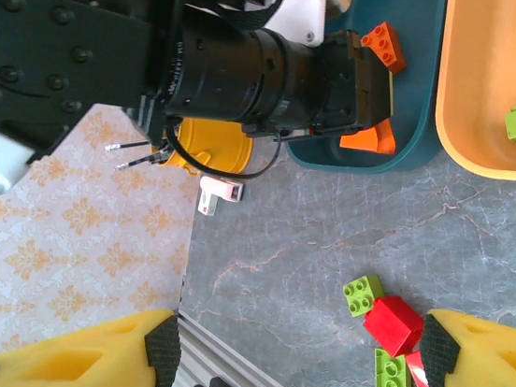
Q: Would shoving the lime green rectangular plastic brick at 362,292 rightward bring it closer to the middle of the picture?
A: No
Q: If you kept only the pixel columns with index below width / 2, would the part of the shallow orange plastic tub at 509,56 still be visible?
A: No
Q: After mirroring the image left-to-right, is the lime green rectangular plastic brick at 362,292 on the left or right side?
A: Left
